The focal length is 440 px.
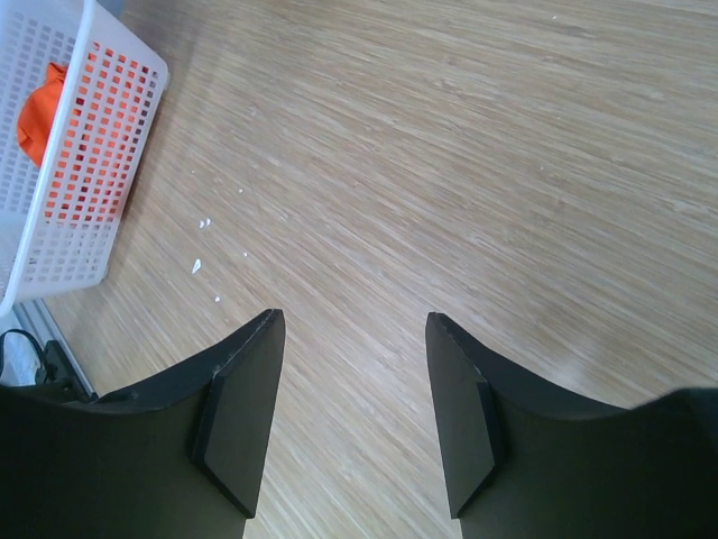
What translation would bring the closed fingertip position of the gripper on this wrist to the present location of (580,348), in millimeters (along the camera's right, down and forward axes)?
(119, 24, 82)

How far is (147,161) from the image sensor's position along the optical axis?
1.642ft

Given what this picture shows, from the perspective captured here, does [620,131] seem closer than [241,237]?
Yes

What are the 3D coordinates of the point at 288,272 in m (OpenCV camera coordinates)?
(-0.058, 0.003, 0.358)

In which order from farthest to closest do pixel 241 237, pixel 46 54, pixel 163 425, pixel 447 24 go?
1. pixel 46 54
2. pixel 241 237
3. pixel 447 24
4. pixel 163 425

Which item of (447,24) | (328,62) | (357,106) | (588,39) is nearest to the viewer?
(588,39)

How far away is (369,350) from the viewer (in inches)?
12.11

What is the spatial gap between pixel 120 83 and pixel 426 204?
348 mm

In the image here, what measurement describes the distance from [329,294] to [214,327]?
0.138 m

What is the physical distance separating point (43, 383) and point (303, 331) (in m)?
0.439

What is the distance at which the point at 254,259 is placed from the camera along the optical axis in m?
0.382

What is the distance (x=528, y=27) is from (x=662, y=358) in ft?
0.659

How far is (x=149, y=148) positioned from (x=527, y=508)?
0.538m

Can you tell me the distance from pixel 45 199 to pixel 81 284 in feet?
0.409

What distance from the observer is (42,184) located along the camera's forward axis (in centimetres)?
40.7

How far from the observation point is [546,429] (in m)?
0.053

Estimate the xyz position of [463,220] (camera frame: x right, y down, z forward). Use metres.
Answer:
(0.065, -0.030, 0.275)

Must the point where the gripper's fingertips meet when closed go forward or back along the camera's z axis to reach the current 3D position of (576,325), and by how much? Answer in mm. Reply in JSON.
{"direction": "forward", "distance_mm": 85}

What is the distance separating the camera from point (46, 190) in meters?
0.412

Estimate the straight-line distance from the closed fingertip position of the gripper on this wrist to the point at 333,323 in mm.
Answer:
180

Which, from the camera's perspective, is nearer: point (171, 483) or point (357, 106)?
point (171, 483)

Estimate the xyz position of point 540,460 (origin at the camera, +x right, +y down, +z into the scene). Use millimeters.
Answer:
(23, 24, 55)

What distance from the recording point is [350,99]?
336mm

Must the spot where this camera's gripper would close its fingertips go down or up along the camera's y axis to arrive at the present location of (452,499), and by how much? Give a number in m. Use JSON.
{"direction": "down", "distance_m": 0.038}

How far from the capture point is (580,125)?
0.790ft

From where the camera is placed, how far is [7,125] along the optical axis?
565 mm

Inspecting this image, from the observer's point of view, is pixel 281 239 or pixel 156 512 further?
pixel 281 239
